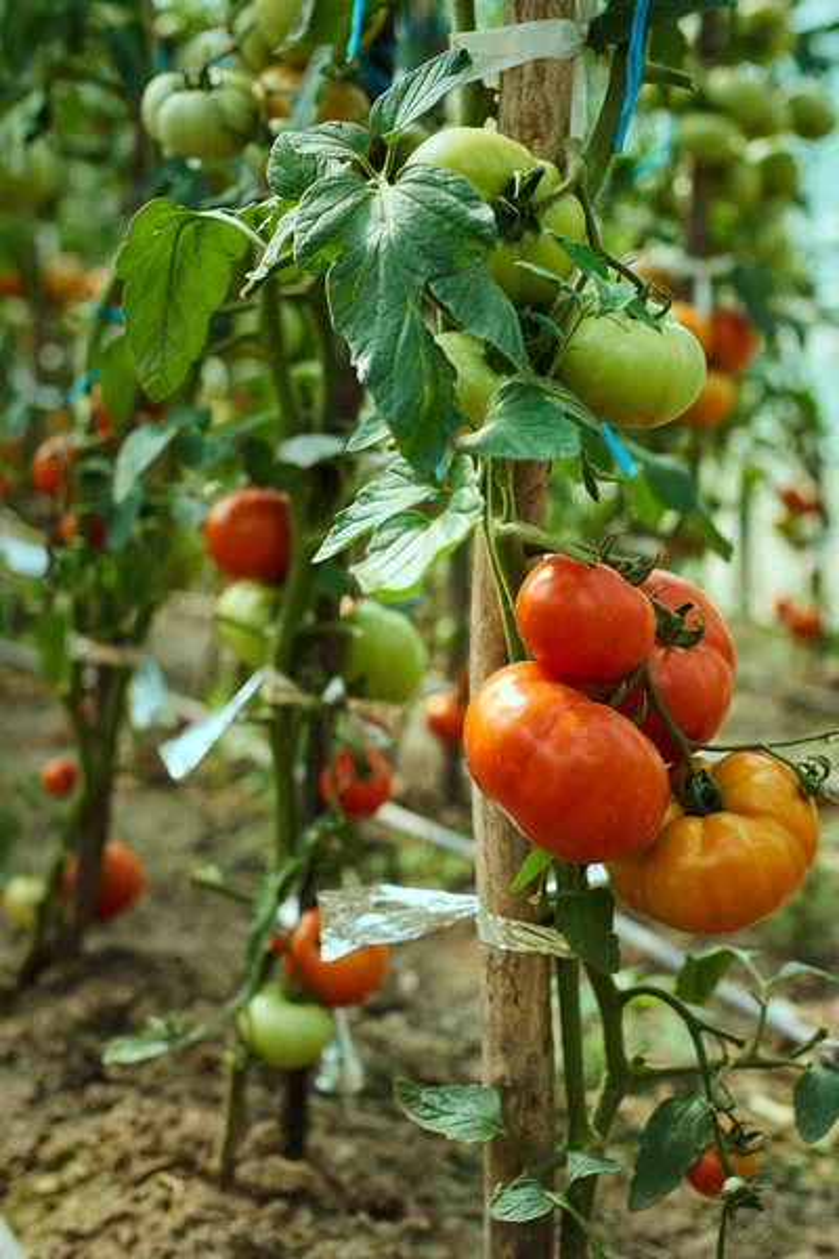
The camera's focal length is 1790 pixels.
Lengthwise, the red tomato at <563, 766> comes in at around 0.093 m.
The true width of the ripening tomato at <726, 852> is 0.087 m.
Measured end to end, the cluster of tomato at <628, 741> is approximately 0.172 m.
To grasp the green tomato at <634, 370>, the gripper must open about 0.062 m.
